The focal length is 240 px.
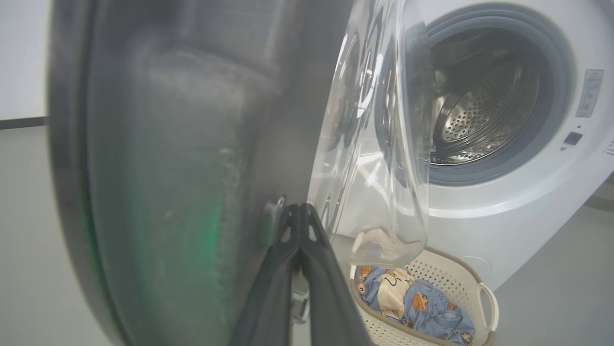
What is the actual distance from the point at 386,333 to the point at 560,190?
17.26 inches

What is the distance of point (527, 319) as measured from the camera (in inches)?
22.94

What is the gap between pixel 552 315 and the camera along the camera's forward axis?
60.1 centimetres

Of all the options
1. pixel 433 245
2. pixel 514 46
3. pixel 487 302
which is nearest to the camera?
pixel 514 46

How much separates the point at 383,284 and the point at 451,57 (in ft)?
1.533

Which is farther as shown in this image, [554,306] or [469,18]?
[554,306]

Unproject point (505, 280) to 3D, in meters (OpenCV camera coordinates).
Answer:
(0.508, 0.297, 0.589)

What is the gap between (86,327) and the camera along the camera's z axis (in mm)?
444

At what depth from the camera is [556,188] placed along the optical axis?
443 millimetres

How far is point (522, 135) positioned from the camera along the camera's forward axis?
440 mm

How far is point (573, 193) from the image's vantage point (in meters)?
0.437

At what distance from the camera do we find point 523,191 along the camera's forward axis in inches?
18.97

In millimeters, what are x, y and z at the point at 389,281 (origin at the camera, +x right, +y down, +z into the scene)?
(182, 256, 522)

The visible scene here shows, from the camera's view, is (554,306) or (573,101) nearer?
(573,101)

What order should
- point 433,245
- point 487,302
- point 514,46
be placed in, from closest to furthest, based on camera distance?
1. point 514,46
2. point 487,302
3. point 433,245

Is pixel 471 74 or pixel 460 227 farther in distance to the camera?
pixel 460 227

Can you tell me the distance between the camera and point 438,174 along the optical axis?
1.731 feet

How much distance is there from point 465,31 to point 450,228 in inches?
16.38

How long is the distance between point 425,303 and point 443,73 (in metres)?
0.485

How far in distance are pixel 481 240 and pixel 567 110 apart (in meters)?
0.319

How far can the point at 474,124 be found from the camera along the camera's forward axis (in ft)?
1.546

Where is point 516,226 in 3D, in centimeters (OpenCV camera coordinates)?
(45.9, 13.4, 50.5)

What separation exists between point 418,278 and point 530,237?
0.867ft
